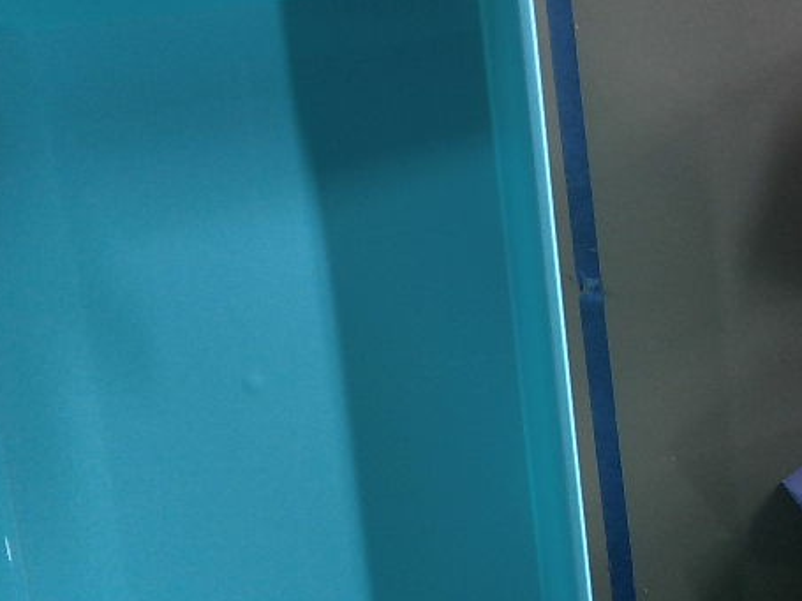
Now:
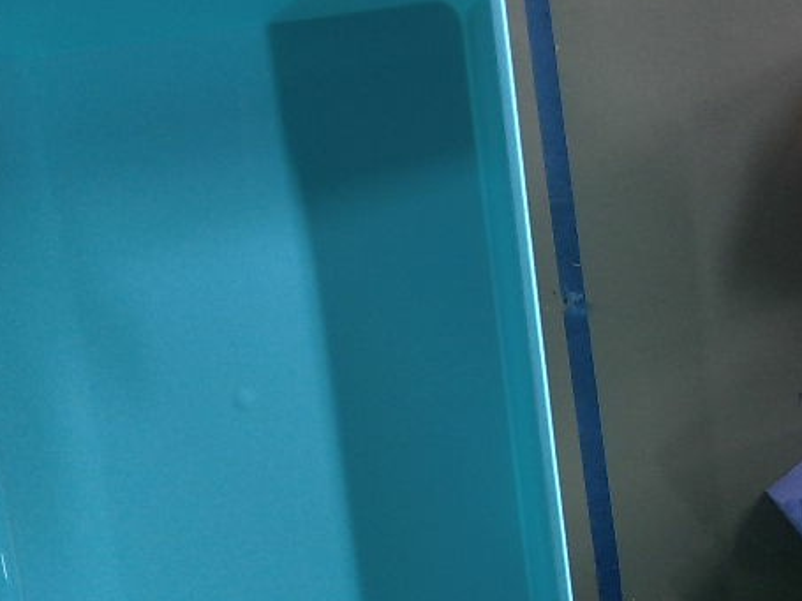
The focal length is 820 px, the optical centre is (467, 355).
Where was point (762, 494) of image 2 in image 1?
[778, 485]
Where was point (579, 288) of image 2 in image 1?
[595, 274]
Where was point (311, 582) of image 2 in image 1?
[318, 569]
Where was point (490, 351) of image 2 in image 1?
[504, 337]
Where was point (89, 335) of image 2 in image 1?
[95, 316]
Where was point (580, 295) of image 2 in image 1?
[596, 281]
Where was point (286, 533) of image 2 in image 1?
[294, 519]
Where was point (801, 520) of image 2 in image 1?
out of view
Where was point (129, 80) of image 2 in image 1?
[138, 55]
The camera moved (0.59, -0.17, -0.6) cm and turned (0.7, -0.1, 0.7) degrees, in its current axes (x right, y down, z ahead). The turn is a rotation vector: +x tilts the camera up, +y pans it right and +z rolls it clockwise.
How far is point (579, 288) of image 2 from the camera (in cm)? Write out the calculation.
In image 1: (595, 274)
Lens distortion: small
Corrected for the turn = (595, 274) rotated by (-0.7, 0.1, -0.7) degrees = (595, 283)
Disparity in x = 595 - 579 = 16 px
Pixels from centre = 595 - 467 = 128 px
Depth = (focal length * move right - pixels from centre * move ahead) / disparity = (820 * 0.59 - 128 * (-0.6)) / 16 = (483.8 - (-76.8)) / 16 = 560.6 / 16 = 35.0 cm
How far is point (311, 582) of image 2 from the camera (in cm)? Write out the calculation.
In image 1: (318, 569)
Lens distortion: small
Corrected for the turn = (318, 569) rotated by (-0.7, 0.1, -0.7) degrees = (322, 581)
Disparity in x = 322 - 311 = 11 px
Pixels from centre = 322 - 467 = -145 px
Depth = (focal length * move right - pixels from centre * move ahead) / disparity = (820 * 0.59 - (-145) * (-0.6)) / 11 = (483.8 - 87) / 11 = 396.8 / 11 = 36.1 cm
